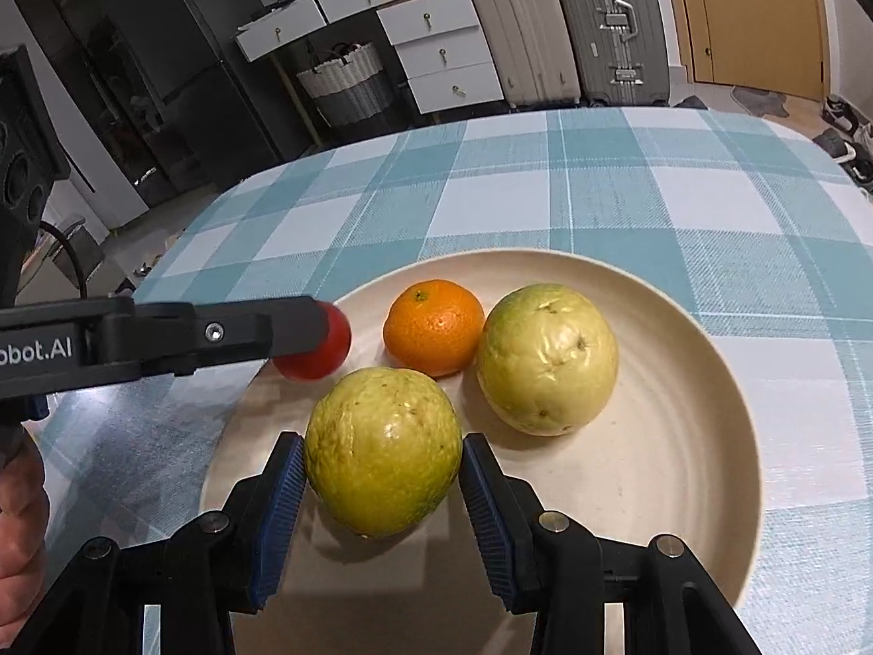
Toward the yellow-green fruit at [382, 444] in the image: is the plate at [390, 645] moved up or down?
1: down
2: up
2
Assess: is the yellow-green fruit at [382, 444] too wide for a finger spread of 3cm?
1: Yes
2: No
1
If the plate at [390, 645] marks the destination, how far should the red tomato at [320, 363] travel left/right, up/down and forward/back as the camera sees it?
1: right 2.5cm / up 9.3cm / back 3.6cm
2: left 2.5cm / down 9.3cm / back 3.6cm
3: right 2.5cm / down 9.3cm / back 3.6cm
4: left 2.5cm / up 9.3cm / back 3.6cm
3
